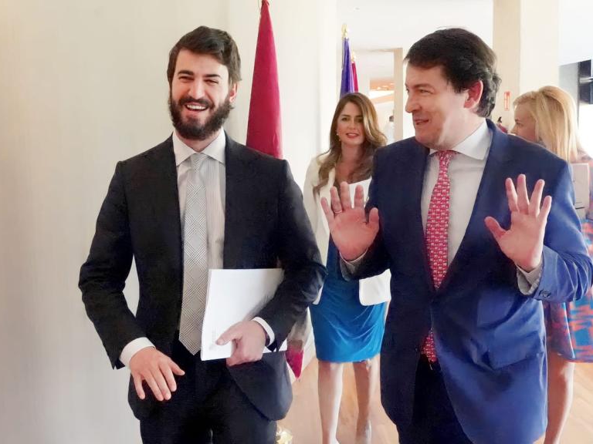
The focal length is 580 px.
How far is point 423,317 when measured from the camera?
1416 mm

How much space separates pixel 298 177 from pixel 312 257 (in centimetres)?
245

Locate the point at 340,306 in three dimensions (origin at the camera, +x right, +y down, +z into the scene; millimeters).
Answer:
(218, 414, 2859)

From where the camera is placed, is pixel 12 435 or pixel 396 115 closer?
pixel 12 435

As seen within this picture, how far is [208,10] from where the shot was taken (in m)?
2.72

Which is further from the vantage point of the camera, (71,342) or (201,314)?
(71,342)

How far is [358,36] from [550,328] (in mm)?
9627

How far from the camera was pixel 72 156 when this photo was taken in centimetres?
187

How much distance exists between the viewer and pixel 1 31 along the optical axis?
159 cm

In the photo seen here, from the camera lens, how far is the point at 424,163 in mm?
1483

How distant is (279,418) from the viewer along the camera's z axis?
148 centimetres

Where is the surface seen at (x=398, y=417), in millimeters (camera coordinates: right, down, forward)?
(260, 497, 1479)

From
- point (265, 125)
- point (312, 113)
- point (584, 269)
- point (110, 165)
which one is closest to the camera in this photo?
point (584, 269)

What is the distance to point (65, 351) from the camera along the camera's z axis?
1863mm

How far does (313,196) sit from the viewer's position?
9.98 ft

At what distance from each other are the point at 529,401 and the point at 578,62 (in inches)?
756

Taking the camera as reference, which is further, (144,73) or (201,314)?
(144,73)

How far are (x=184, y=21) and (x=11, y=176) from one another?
3.81 ft

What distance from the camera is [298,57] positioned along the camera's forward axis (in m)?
3.92

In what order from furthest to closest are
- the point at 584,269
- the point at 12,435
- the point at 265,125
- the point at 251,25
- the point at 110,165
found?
the point at 251,25 → the point at 265,125 → the point at 110,165 → the point at 12,435 → the point at 584,269

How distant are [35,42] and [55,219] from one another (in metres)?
0.52

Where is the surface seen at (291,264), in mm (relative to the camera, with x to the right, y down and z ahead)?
(-13, 110, 1523)

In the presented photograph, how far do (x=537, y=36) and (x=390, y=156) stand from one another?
18.6 ft
